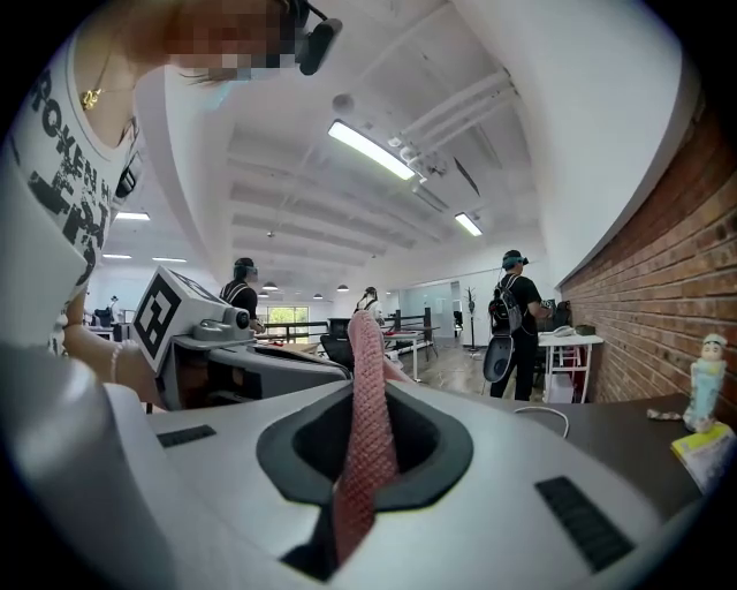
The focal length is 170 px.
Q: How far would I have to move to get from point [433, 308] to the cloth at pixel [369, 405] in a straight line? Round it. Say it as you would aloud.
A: Five hundred seventy-eight centimetres
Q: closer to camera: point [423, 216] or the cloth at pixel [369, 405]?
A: The cloth at pixel [369, 405]
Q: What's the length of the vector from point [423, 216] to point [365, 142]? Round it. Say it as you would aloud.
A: Two hundred eighty-six centimetres
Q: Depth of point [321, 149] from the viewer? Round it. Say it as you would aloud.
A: Two hundred four centimetres
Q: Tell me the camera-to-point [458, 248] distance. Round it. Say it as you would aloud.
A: Four hundred eighty-nine centimetres
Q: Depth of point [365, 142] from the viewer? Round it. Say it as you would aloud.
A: One hundred fifty-two centimetres
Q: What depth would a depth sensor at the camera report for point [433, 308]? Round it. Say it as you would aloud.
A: Five hundred forty-seven centimetres
